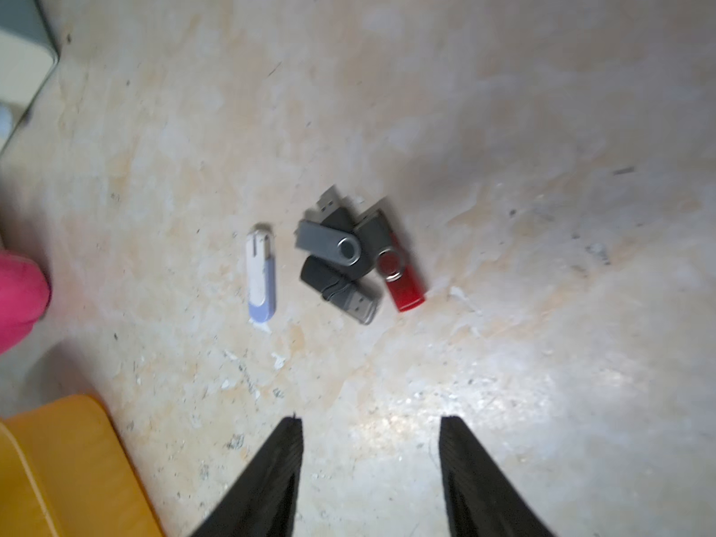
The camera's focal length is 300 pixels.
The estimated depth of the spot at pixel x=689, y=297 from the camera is 13 cm.
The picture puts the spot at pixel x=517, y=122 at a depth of 14 cm.
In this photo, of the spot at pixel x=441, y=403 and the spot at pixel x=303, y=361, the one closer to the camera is the spot at pixel x=441, y=403.
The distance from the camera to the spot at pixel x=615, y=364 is 14 cm.
